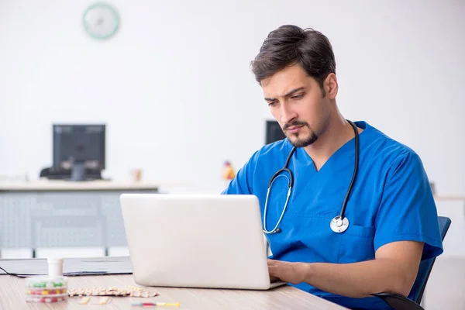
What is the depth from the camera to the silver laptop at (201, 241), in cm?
236.2
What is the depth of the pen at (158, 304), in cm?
225.2
